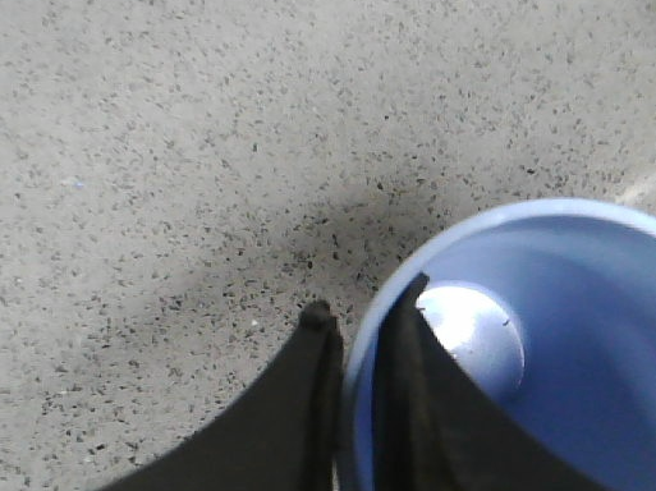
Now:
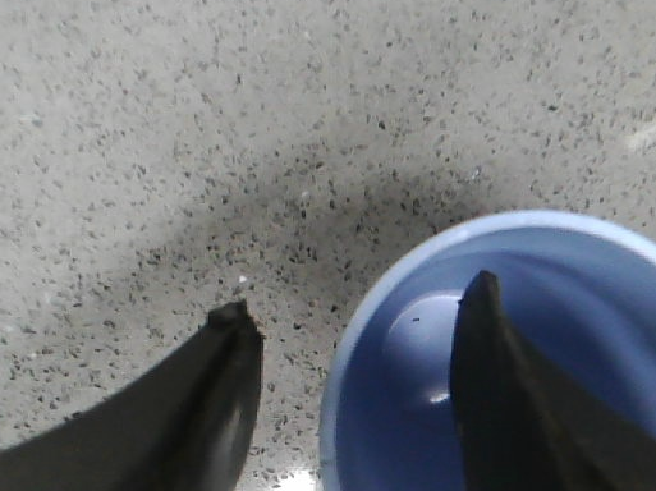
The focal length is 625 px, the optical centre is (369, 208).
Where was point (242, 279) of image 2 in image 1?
[254, 322]
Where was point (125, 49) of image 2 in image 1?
[157, 122]
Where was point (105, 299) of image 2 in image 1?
[130, 341]
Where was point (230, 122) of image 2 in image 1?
[247, 184]
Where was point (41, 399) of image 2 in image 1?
[69, 433]
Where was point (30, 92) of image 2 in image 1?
[73, 159]
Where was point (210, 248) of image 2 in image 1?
[226, 295]
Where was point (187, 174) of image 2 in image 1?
[207, 229]
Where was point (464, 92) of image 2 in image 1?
[453, 158]
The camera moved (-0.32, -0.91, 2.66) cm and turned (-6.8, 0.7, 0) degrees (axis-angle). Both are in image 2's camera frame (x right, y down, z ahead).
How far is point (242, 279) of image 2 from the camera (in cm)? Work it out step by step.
Same point in image 1: (254, 322)
Lens distortion: small
With the camera's turn undone = (254, 322) rotated by (6.8, -0.7, 0) degrees = (248, 247)
Shift in y = 247 − 279 = -32 px
Pixels from centre = 247 − 208 = 39 px
Depth = (focal length × move down − pixels from centre × move ahead) / shift = (625 × (-0.91) − 39 × 2.66) / (-32) = (-568.75 − 103.74) / (-32) = -672.49 / (-32) = 21.0 cm
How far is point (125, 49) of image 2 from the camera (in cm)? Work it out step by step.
Same point in image 1: (157, 122)
Lens distortion: small
With the camera's turn undone = (157, 122) rotated by (6.8, -0.7, 0) degrees = (143, 44)
Shift in x = 143 − 125 = 18 px
Pixels from centre = 143 − 369 = -226 px
Depth = (focal length × move right − pixels from centre × move ahead) / shift = (625 × (-0.32) − (-226) × 2.66) / 18 = (-200 − (-601.16)) / 18 = 401.16 / 18 = 22.3 cm
